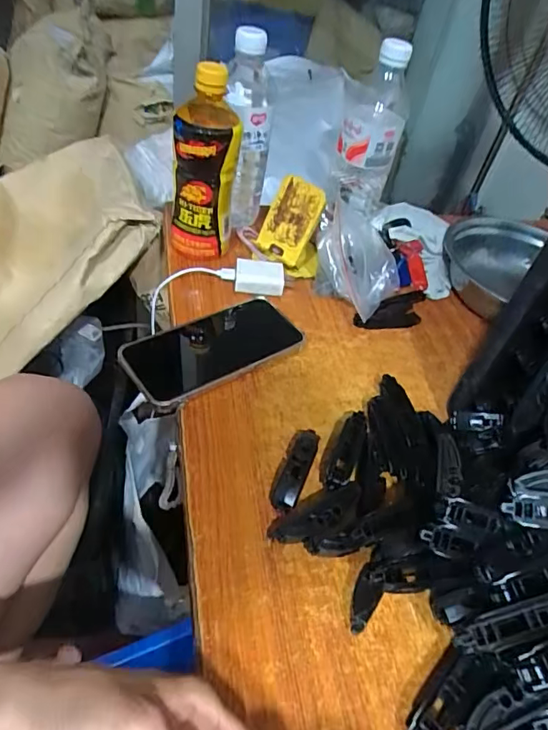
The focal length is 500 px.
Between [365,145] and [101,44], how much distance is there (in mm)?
1088

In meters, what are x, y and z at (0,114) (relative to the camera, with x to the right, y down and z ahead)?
(-0.650, -0.597, 1.184)

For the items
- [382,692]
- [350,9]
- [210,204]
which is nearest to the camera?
[382,692]

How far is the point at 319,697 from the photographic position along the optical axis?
294 mm

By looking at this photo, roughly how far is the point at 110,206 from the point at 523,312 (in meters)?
0.534

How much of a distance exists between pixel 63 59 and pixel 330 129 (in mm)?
620

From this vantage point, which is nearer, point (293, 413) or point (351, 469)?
point (351, 469)

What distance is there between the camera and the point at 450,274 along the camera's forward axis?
0.610m

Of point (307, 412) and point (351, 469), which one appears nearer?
point (351, 469)

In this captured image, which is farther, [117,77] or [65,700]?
[117,77]

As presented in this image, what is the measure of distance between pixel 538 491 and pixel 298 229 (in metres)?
0.359

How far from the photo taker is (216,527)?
0.361 metres

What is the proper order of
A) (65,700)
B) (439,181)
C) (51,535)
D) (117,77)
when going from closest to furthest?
(65,700) < (51,535) < (117,77) < (439,181)

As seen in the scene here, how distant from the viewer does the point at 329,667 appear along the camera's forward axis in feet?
1.004

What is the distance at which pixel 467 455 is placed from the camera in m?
0.408

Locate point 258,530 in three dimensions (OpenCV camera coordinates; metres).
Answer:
(-0.011, 0.120, 0.361)

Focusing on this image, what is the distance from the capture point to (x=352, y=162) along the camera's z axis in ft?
1.933

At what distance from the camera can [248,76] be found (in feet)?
1.819

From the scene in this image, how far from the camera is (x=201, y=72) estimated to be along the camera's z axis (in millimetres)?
445

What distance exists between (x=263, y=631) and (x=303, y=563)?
0.053 m

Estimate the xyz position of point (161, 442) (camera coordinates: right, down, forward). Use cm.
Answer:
(-18.5, 12.8, 82.3)

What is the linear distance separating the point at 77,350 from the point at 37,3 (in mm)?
1426

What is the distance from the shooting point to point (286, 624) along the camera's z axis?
32.0 cm
